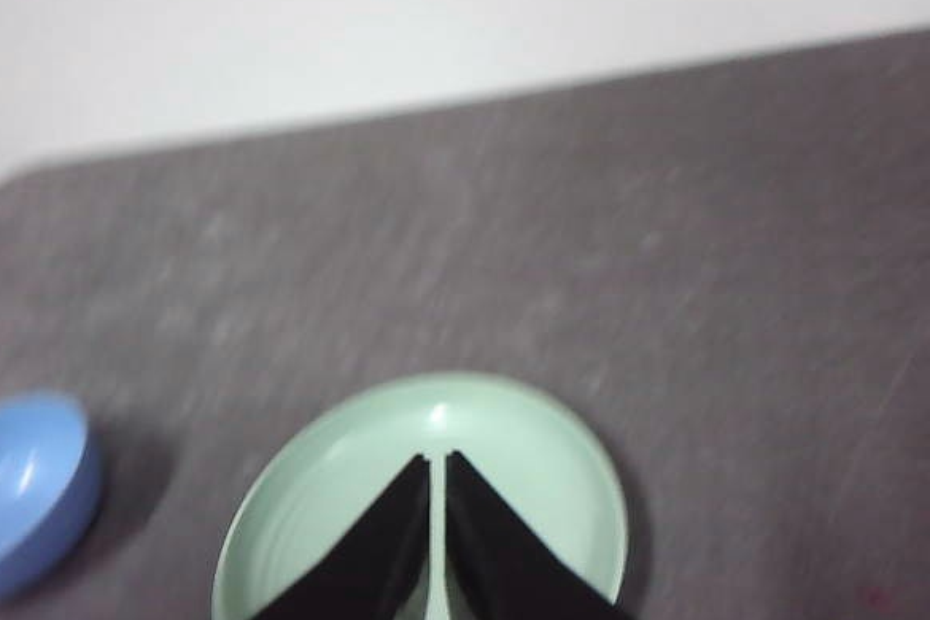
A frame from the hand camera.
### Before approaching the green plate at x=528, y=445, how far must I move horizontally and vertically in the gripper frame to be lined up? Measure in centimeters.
5.1cm to the right, 14.0cm down

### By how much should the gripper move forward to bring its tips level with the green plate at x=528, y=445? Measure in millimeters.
about 229mm

